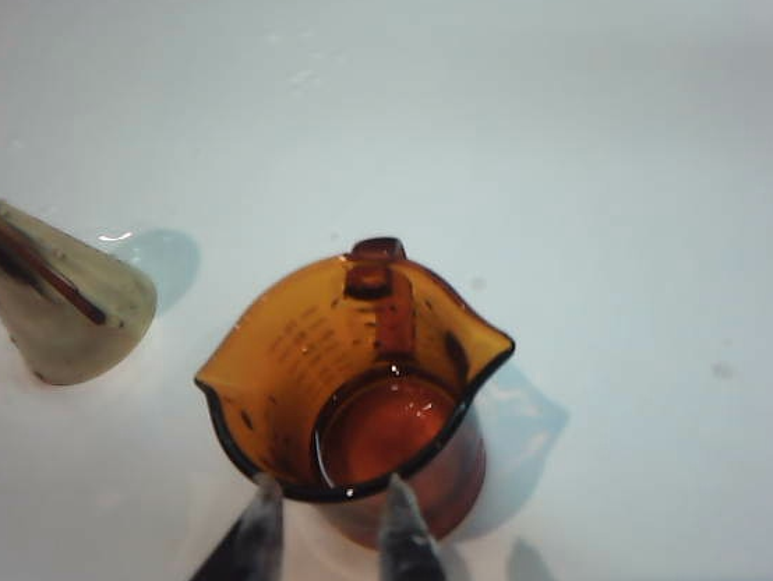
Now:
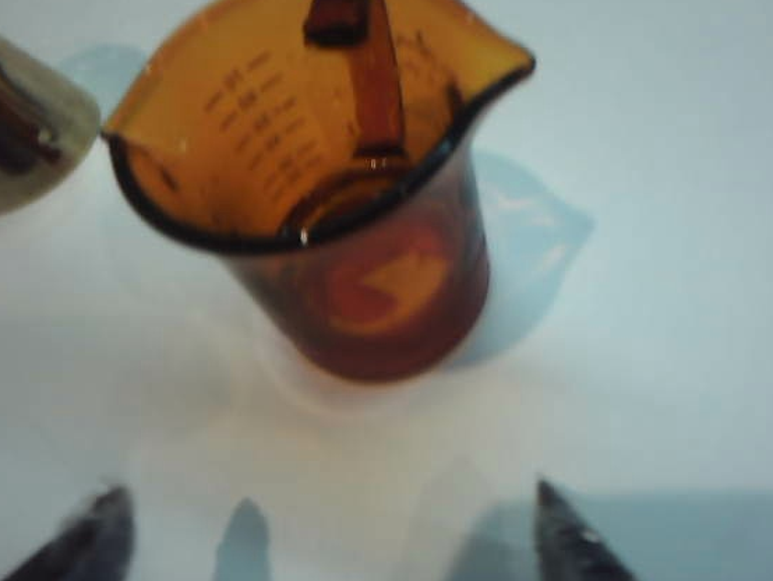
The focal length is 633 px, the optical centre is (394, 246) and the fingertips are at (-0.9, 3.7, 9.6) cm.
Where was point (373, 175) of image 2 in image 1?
[392, 375]
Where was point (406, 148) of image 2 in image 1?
[418, 358]
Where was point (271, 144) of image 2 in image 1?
[314, 361]
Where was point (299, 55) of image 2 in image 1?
[338, 304]
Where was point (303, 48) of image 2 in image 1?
[342, 299]
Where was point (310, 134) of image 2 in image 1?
[343, 350]
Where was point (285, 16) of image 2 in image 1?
[329, 283]
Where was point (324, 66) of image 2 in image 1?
[356, 308]
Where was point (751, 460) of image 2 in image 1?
out of view
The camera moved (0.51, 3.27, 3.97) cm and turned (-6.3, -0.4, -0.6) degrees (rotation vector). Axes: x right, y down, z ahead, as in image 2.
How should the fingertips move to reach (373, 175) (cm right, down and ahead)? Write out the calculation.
Same point in image 1: (392, 375)
Lens distortion: small
Corrected for the turn = (392, 375) rotated by (6.3, 0.4, 0.6) degrees = (395, 304)
Parallax in y = 304 - 175 = 129 px
Pixels from centre = 304 - 246 = 58 px
Depth = (focal length · move down - pixels from centre · move ahead) / parallax = (633 · 3.27 - 58 · 3.97) / 129 = (2069.91 - 230.26) / 129 = 1839.65 / 129 = 14.3 cm
Right of the camera = (x - centre x) · depth / focal length = (373 - 394) · 14.3 / 633 = -0.5 cm
Down from the camera = (y - centre y) · depth / focal length = (175 - 246) · 14.3 / 633 = -1.6 cm
From the fingertips = (right, down, depth) - fingertips = (-0.5, -1.6, 14.3) - (-0.9, 3.7, 9.6) = (0.4, -5.3, 4.7) cm
Is that point where the fingertips would close? no
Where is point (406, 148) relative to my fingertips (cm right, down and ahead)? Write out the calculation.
Same point in image 1: (418, 358)
Lens distortion: small
Corrected for the turn = (418, 358) rotated by (6.3, 0.4, 0.6) degrees = (421, 288)
Parallax in y = 288 - 148 = 140 px
Pixels from centre = 288 - 246 = 42 px
Depth = (focal length · move down - pixels from centre · move ahead) / parallax = (633 · 3.27 - 42 · 3.97) / 140 = (2069.91 - 166.74) / 140 = 1903.17 / 140 = 13.6 cm
Right of the camera = (x - centre x) · depth / focal length = (406 - 394) · 13.6 / 633 = 0.3 cm
Down from the camera = (y - centre y) · depth / focal length = (148 - 246) · 13.6 / 633 = -2.1 cm
From the fingertips = (right, down, depth) - fingertips = (0.3, -2.1, 13.6) - (-0.9, 3.7, 9.6) = (1.2, -5.8, 4.0) cm
Is that point where the fingertips would close? no
